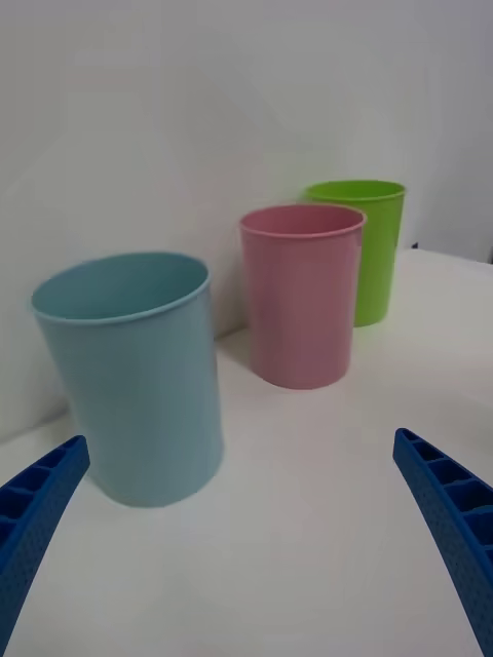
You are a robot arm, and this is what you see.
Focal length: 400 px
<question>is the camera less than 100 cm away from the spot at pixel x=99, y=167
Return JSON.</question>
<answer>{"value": true}</answer>
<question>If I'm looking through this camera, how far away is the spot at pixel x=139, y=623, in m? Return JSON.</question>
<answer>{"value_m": 0.312}</answer>
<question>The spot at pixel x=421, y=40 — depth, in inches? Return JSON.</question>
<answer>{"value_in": 30.9}</answer>
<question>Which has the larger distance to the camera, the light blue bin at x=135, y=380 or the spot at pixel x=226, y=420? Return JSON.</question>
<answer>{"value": "spot at pixel x=226, y=420"}</answer>
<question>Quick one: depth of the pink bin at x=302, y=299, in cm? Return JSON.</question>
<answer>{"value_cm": 49.6}</answer>
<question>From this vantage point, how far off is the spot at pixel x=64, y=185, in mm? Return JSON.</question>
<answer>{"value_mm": 454}</answer>
